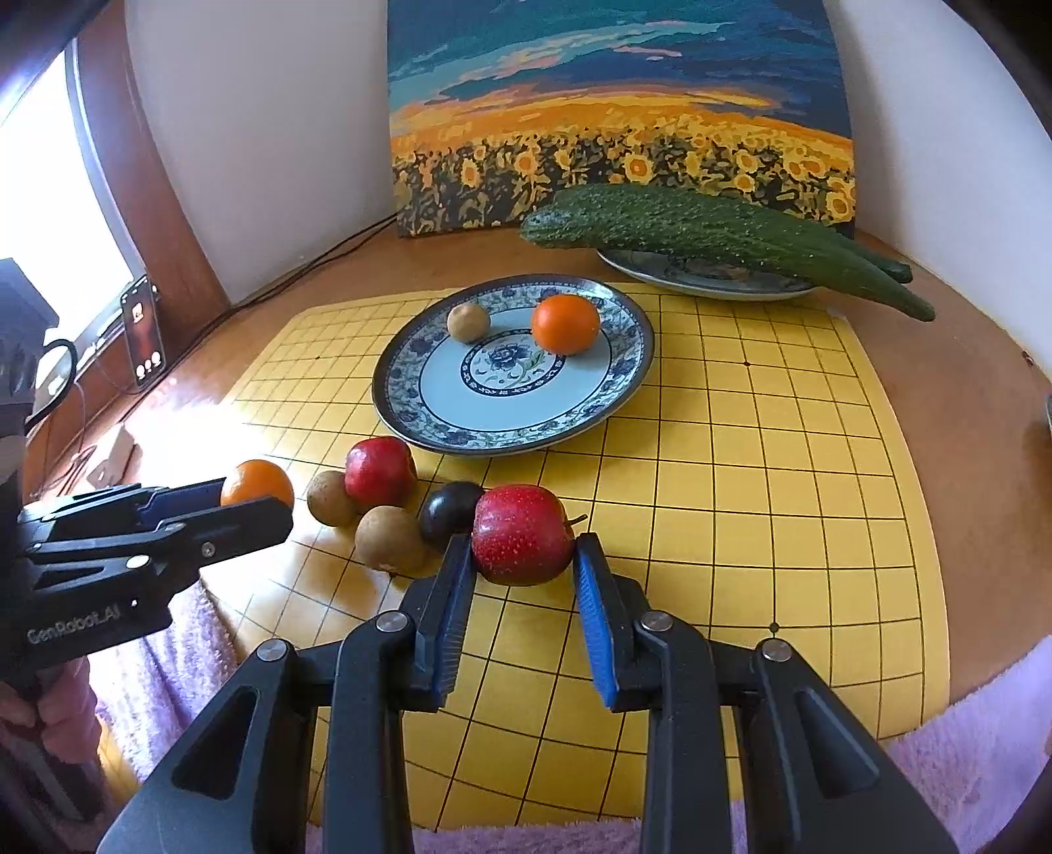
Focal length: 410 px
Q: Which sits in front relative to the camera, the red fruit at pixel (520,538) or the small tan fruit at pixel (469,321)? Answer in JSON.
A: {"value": "red fruit"}
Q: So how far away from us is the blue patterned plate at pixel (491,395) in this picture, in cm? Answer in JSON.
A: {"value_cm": 20.0}
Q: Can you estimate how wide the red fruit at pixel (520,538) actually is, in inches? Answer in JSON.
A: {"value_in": 1.1}
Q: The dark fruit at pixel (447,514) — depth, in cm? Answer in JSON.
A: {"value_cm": 13.8}
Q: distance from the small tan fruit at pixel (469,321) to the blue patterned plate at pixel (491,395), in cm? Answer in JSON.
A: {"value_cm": 5.1}
